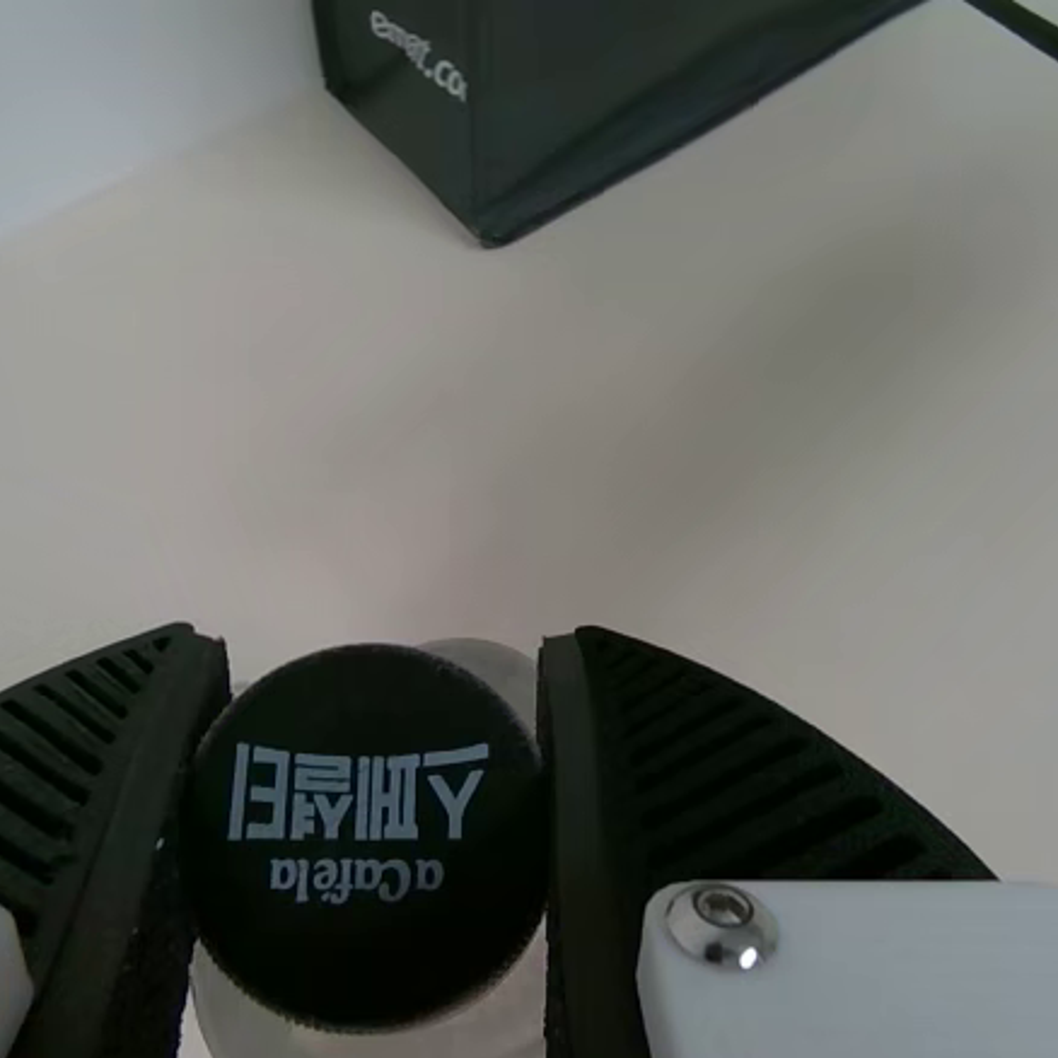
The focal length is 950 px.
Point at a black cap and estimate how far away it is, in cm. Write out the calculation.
Location: (365, 795)
Edges: (365, 646), (365, 1027)
Size in pixels = 1027 − 646 = 381 px
Physical size ≈ 3.9 cm
Distance from the camera = focal length × physical size / size in pixels = 950 × 3.9 / 381 = 9.7 cm
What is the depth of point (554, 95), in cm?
36.0
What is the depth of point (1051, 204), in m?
0.396
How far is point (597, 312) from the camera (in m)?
0.382
